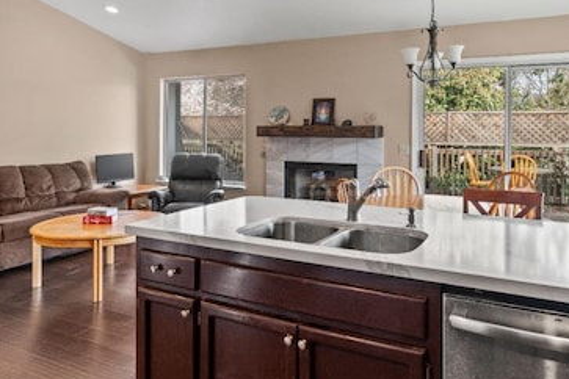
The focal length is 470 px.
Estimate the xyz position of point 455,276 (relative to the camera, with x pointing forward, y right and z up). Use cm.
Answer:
(141, 51, -25)

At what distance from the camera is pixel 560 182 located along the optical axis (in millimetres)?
4947

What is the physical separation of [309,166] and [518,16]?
3012mm

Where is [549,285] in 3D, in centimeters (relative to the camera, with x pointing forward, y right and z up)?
(127, 71, -26)

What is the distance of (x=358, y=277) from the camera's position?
1.58m

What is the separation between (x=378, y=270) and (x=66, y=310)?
299cm

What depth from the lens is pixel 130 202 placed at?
20.4 ft

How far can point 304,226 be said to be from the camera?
227cm

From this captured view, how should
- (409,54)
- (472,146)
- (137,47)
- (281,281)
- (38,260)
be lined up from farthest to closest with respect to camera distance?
(137,47) > (472,146) > (38,260) > (409,54) > (281,281)

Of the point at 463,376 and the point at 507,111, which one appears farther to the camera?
the point at 507,111

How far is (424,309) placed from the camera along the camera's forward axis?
147 cm

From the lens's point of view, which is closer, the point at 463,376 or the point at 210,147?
the point at 463,376

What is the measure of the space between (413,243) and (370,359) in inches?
22.0

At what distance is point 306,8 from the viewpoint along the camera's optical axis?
506 centimetres

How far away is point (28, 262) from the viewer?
16.1 feet

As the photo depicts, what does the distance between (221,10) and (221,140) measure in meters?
2.13

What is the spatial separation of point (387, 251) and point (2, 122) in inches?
198

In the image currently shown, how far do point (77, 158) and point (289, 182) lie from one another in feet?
9.11

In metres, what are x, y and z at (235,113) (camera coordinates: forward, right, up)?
(6.77, -0.69, 1.11)

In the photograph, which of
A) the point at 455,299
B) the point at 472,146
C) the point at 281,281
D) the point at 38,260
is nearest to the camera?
the point at 455,299

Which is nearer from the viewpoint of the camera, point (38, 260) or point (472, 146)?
point (38, 260)

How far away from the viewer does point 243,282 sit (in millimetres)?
1816

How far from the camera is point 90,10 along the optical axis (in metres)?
5.79
